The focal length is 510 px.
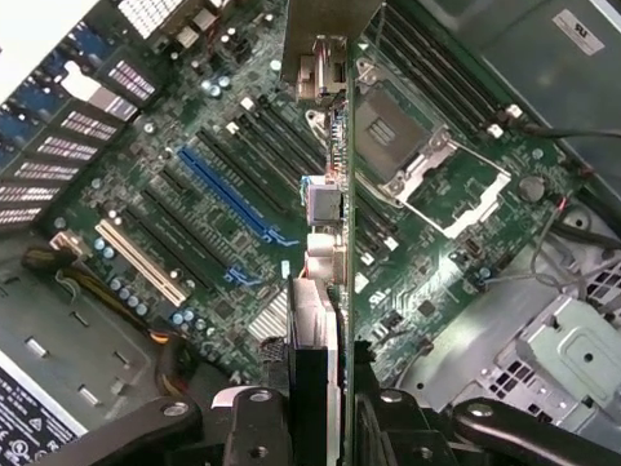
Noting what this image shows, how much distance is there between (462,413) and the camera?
10.4cm

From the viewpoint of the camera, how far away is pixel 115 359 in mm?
332

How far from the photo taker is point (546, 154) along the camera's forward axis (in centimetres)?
40.2

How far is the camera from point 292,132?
1.255ft

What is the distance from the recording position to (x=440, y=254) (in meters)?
0.402

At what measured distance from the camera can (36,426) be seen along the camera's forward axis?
0.809 feet

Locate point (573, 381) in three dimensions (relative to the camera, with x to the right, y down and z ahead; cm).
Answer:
(16.8, 9.5, 33.4)

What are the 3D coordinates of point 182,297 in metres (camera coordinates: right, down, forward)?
(-0.095, 0.048, 0.375)

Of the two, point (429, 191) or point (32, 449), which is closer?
point (32, 449)

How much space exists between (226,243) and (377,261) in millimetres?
117

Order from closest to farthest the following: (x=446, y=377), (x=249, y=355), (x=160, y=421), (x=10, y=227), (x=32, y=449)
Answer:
(x=160, y=421) < (x=32, y=449) < (x=10, y=227) < (x=249, y=355) < (x=446, y=377)

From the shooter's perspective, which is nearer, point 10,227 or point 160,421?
point 160,421

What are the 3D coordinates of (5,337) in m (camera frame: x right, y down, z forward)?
(-0.156, 0.054, 0.254)

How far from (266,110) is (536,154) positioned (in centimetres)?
21.2

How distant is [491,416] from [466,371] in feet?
1.131

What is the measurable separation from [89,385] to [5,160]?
5.26 inches

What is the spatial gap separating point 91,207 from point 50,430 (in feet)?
0.596

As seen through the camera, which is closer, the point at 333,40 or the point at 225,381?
the point at 333,40

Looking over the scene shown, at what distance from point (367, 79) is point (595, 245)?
0.236 meters

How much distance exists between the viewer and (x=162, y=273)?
377 mm

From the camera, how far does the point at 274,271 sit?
39.3cm

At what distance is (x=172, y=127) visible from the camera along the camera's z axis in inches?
14.99

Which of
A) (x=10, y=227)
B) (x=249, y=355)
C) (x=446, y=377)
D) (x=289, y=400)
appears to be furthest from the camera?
(x=446, y=377)
